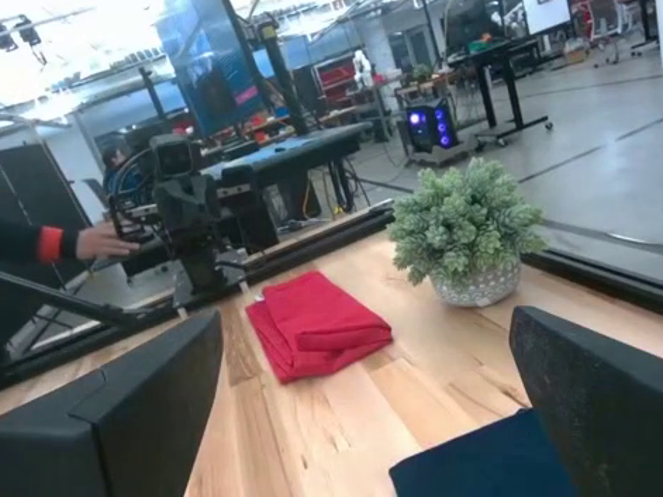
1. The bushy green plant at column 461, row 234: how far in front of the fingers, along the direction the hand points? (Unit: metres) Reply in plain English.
Roughly 0.293 m.
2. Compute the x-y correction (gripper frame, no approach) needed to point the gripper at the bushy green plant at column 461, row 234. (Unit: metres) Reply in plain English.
It's 0.113 m right and 0.080 m down in the gripper's frame.
